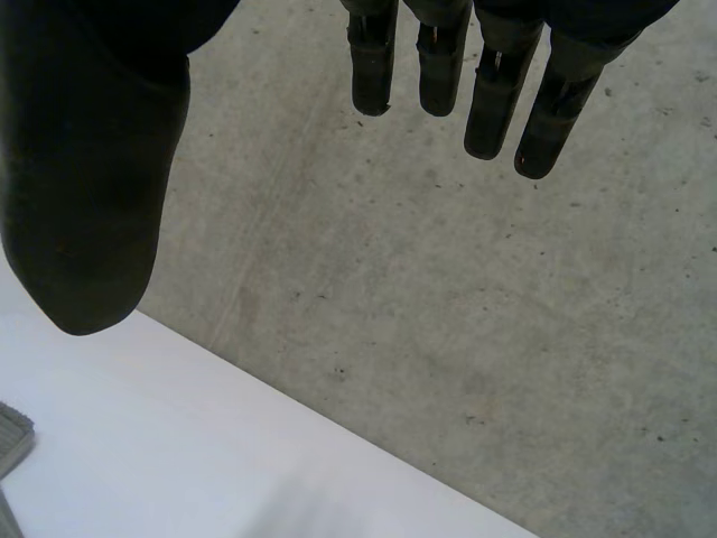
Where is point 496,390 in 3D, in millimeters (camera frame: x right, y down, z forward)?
(206, 181, 636)

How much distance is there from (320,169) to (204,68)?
0.25 m

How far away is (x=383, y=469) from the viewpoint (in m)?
0.63

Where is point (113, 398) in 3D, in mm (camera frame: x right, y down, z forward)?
(-284, 157, 516)

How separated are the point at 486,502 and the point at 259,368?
0.40 metres

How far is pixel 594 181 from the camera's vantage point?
0.59 meters

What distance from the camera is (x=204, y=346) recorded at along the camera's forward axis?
72.4cm

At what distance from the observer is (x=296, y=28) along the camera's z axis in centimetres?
66.0

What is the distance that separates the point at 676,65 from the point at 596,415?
1.558 feet

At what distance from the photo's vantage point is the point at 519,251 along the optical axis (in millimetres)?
617

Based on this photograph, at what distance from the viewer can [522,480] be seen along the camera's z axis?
63.7 centimetres

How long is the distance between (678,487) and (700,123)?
0.48 m

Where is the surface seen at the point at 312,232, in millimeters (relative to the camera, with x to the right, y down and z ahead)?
(-65, -50, 676)

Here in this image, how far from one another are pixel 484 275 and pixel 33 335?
1.981 ft

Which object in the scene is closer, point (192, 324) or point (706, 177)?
point (706, 177)

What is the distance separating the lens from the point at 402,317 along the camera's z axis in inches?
25.86

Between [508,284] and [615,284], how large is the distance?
140 millimetres

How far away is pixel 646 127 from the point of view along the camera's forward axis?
22.58 inches

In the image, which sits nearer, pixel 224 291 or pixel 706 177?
pixel 706 177

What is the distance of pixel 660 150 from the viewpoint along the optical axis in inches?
22.54
